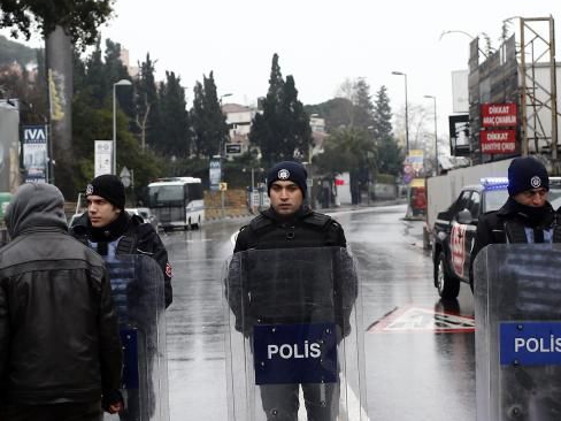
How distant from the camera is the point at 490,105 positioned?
41.1 m

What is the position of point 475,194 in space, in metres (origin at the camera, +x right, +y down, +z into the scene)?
(3.06, -0.24, 18.26)

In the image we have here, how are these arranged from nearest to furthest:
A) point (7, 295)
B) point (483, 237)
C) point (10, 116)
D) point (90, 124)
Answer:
point (7, 295) < point (483, 237) < point (10, 116) < point (90, 124)

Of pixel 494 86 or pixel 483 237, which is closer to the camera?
pixel 483 237

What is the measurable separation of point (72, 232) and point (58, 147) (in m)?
53.8

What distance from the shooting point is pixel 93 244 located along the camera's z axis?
6047 mm

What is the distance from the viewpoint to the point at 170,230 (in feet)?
205

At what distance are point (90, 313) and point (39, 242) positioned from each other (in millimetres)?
392

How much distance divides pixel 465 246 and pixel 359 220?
52.9m

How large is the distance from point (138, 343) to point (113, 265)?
0.41 meters

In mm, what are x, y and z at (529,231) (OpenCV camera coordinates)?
(1302, 113, 6096)

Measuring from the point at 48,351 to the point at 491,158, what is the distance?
43.1 meters

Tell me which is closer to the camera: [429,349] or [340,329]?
[340,329]

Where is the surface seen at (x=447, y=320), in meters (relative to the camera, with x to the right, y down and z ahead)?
(2.20, 1.45, 15.25)

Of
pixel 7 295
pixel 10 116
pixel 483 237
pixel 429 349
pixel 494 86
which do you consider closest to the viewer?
pixel 7 295

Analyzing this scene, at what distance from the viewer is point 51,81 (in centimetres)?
5012

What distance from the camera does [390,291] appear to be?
779 inches

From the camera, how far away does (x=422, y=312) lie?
53.4ft

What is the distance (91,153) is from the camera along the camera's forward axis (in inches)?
2900

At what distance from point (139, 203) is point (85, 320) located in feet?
207

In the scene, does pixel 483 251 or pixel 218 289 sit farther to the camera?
pixel 218 289

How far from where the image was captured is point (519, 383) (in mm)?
5682

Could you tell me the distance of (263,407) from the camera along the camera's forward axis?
5666 millimetres
